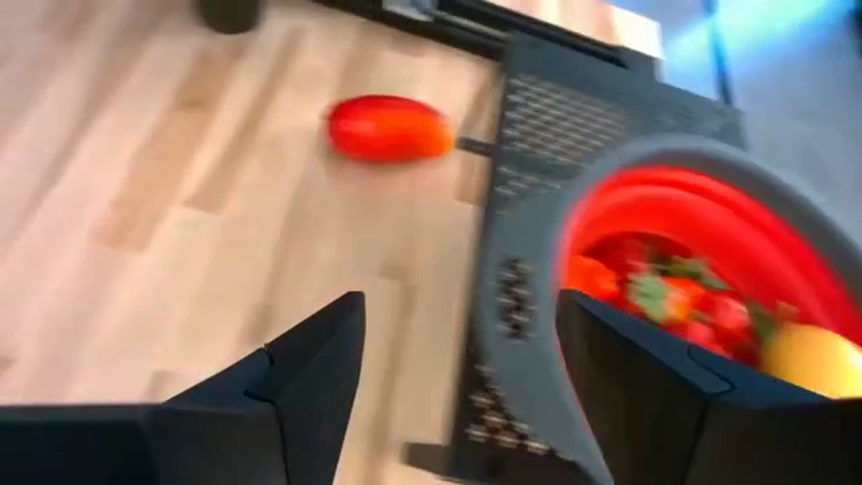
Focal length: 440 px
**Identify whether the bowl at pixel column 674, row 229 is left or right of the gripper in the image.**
right

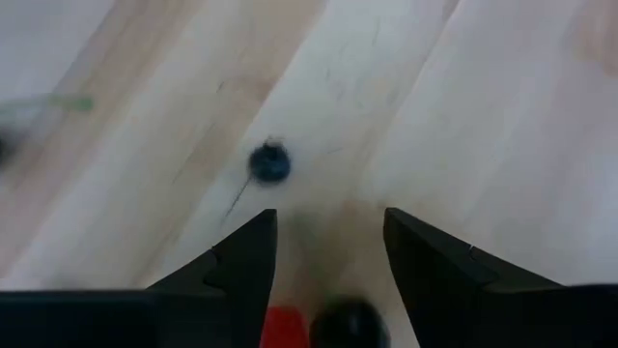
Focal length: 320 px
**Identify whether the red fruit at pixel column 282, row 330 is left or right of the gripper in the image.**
left

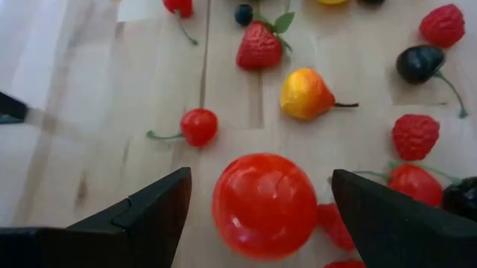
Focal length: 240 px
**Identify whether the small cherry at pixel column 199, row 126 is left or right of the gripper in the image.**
left

